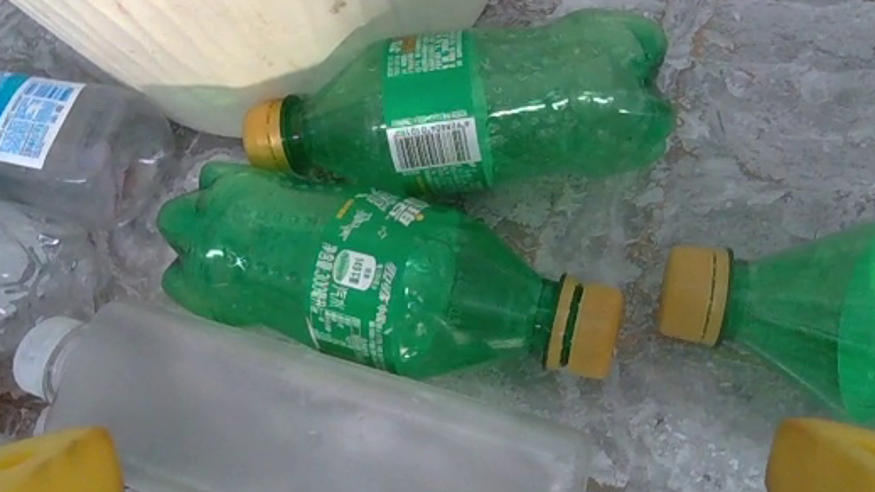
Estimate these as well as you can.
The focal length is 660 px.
Query: Which side edge, left or right, would the white cap at x=44, y=337 leave the frame through if it took the shortest horizontal path out?
A. right
B. left
Result: B
Query: From the camera's spot, on which side of the green bottle at x=397, y=283 should I tell someone to look for the white cap at x=44, y=337, left or right?
A. right
B. left
Result: B
